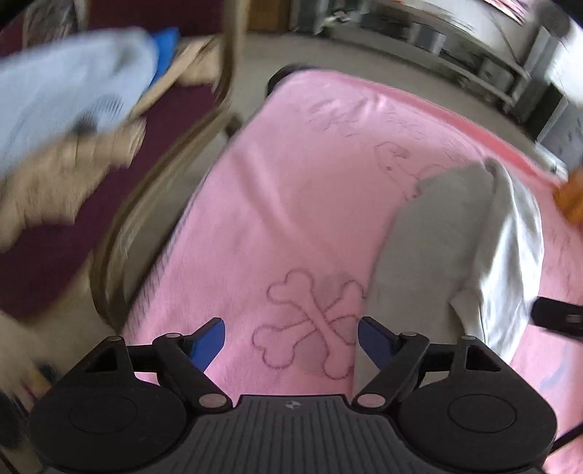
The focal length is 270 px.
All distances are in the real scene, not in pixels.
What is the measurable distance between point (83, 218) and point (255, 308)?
0.144 meters

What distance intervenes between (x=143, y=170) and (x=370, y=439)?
0.241 meters

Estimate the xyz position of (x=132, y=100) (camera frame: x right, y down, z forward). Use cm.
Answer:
(-12.2, -11.8, 15.4)

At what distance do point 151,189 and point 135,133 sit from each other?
56 mm

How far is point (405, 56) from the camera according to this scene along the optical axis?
5.042ft

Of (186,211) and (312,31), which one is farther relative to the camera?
(312,31)

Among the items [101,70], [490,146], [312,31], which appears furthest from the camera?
[312,31]

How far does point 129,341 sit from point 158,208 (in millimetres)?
117

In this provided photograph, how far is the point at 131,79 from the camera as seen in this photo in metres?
0.143

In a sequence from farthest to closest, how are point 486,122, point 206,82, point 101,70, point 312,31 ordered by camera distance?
1. point 312,31
2. point 486,122
3. point 206,82
4. point 101,70

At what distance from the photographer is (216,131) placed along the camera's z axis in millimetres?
280

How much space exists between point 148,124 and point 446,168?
0.328 m

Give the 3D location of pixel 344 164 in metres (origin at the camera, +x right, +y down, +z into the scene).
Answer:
(0.050, -0.091, 0.256)

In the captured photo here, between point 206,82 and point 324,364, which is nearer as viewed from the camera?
point 324,364

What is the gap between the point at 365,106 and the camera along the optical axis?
1.061 ft

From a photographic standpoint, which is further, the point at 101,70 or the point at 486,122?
the point at 486,122

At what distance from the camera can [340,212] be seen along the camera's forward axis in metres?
0.225

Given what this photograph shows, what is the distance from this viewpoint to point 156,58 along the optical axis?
180 mm

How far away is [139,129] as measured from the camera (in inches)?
6.54

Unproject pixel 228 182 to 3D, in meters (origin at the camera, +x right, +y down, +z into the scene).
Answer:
(-0.057, -0.064, 0.227)

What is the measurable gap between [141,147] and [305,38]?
76.48 inches

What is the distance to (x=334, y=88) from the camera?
340 millimetres

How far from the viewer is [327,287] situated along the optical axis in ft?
0.621
